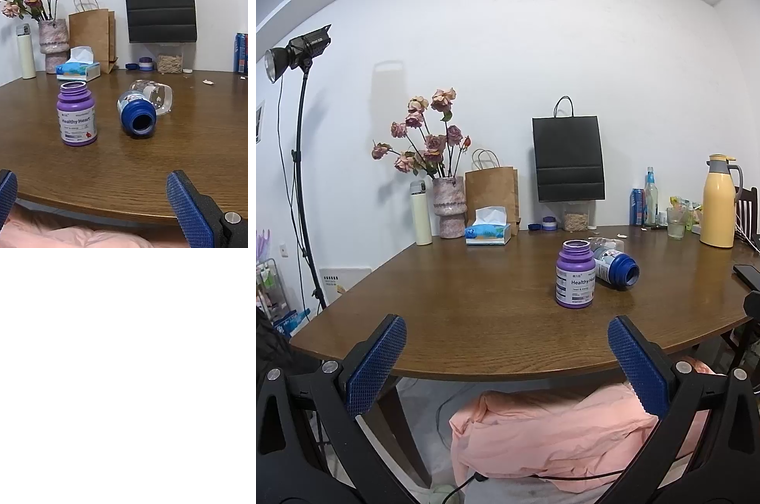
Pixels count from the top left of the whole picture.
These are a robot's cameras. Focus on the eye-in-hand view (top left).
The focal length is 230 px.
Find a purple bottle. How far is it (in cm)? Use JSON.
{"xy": [77, 119], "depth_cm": 36.0}
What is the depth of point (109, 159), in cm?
33.2
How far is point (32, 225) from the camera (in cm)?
39.0
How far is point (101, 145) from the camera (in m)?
0.376
